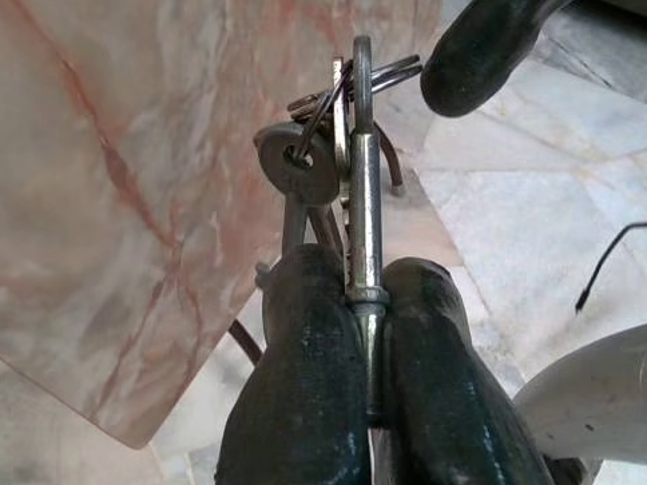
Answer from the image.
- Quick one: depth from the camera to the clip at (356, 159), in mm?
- ~100 mm
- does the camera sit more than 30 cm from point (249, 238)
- yes
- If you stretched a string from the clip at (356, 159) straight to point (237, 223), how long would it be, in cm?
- ~46.0 cm
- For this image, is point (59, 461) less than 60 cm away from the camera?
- no
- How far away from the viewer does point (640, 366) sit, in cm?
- ~31.3 cm
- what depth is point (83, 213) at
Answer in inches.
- ~13.6 in
